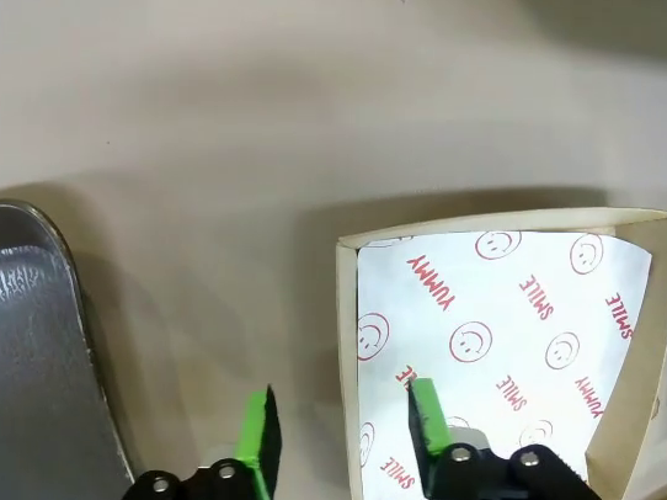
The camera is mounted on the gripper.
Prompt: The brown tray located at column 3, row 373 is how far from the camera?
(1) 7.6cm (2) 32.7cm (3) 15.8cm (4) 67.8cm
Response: 3

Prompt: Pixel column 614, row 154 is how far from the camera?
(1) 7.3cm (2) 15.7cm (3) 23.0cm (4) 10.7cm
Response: 2

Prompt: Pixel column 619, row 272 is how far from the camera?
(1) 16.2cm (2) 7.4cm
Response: 1

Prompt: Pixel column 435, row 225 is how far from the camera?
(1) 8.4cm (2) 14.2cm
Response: 2

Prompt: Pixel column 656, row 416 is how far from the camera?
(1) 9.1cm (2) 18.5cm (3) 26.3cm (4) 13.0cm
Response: 2

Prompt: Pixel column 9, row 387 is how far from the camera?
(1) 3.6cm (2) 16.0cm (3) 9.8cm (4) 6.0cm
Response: 2

